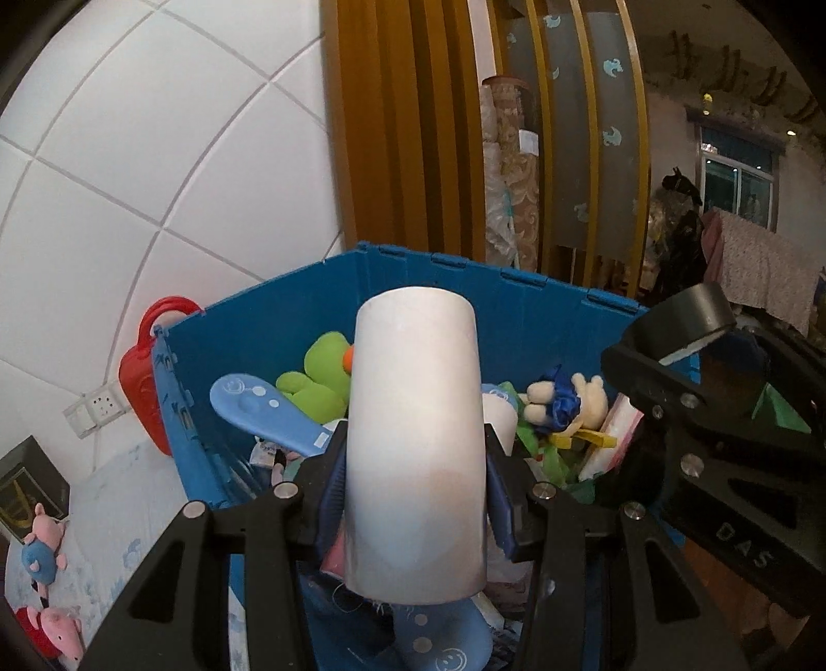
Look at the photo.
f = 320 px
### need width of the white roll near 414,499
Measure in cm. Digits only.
4.1

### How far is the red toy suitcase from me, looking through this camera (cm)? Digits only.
40.8

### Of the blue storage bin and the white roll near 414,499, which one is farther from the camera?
blue storage bin

